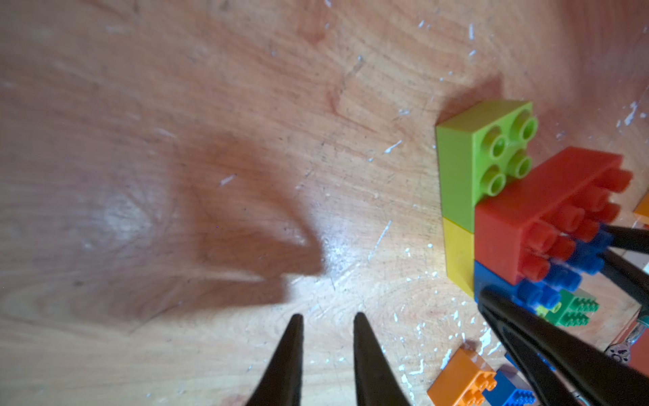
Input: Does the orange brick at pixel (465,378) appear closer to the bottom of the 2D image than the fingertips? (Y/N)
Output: Y
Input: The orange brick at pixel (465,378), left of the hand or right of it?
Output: Right
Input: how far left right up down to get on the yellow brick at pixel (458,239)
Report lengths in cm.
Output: 7.1 cm right, then 1.3 cm up
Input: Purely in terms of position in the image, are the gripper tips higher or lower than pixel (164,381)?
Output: Higher
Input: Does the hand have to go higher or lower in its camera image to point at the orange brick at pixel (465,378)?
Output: Down
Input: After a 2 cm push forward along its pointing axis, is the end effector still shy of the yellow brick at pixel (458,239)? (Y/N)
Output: Y
